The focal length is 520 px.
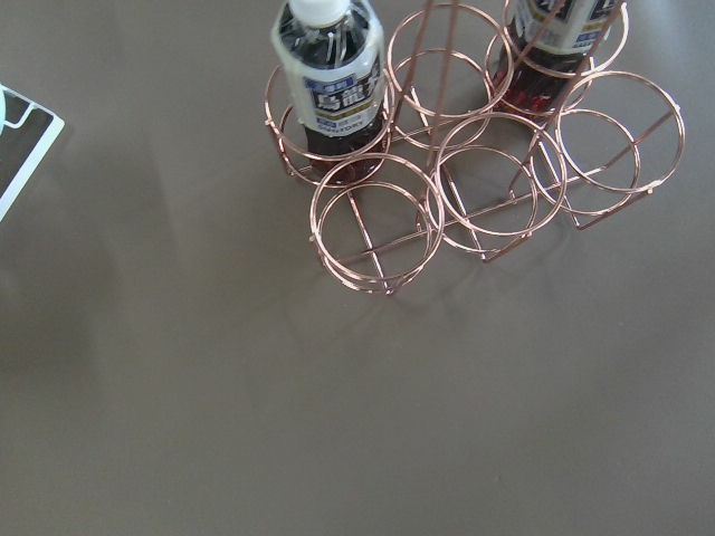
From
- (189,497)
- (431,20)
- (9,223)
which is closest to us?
(189,497)

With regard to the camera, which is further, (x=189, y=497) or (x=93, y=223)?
(x=93, y=223)

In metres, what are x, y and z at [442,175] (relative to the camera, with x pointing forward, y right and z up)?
(0.459, 0.075, 0.084)

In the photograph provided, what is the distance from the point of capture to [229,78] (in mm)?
469

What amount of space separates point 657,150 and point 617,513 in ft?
1.031

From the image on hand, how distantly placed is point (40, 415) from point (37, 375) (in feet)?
0.107

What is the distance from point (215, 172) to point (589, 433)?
0.387 m

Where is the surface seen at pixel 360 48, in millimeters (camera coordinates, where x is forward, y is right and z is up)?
(279, 1, 119)

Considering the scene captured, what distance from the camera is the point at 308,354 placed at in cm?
43.4

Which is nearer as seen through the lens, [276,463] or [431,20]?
[276,463]

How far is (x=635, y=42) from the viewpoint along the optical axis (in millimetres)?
481

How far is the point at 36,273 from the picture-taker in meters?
0.440

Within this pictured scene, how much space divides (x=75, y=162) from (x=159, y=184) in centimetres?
7.7

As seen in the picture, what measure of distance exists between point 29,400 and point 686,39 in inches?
26.08

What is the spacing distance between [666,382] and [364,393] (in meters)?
0.254

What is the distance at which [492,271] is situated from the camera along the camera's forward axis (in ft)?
1.467

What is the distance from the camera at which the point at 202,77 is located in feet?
1.537

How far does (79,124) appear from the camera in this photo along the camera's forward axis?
1.509ft

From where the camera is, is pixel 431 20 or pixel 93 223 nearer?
pixel 93 223

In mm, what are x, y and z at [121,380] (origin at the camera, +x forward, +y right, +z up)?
(428, -195, -90)

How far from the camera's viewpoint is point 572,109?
464 mm

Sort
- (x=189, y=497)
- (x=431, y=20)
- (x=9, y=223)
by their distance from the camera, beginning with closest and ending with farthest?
1. (x=189, y=497)
2. (x=9, y=223)
3. (x=431, y=20)

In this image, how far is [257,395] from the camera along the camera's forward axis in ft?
1.405
